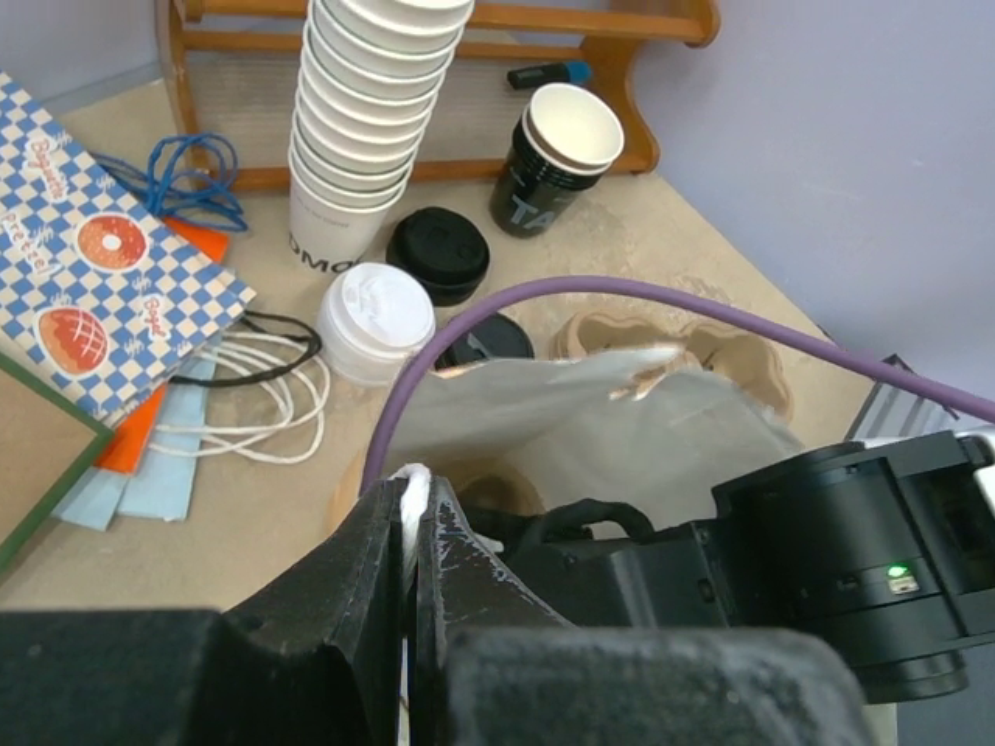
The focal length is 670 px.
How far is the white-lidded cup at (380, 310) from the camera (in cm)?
54.2
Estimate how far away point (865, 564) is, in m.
0.214
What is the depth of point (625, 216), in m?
0.730
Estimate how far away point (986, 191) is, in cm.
61.3
